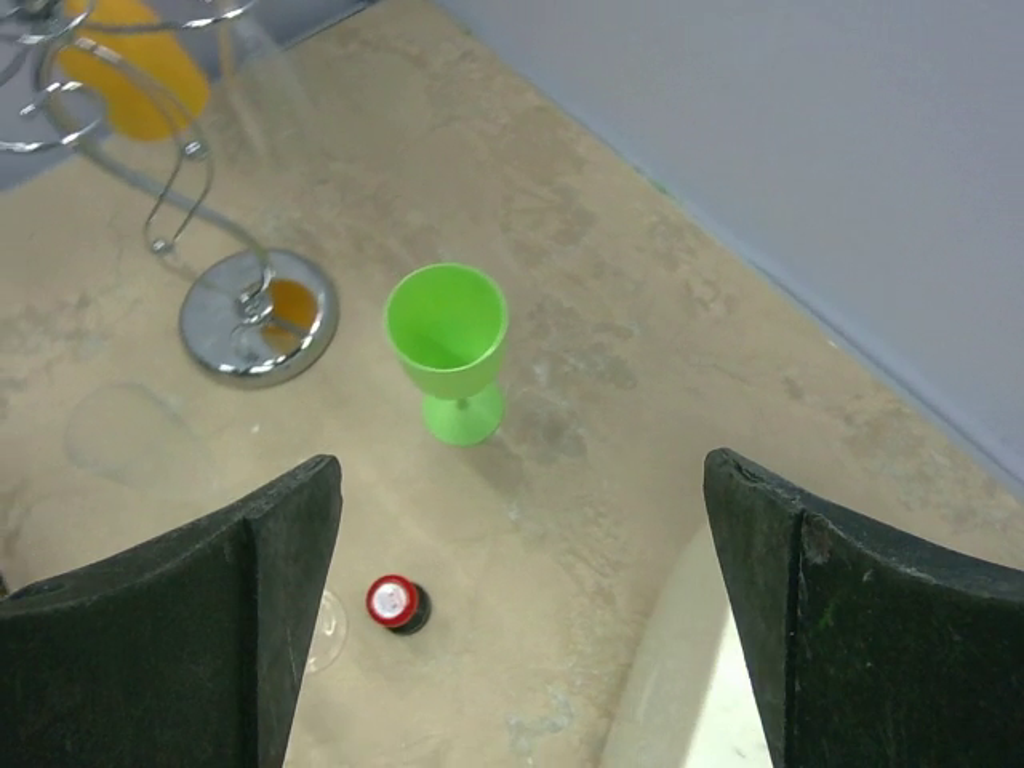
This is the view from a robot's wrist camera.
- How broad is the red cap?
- 3.6 cm
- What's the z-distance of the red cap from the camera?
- 43.8 cm
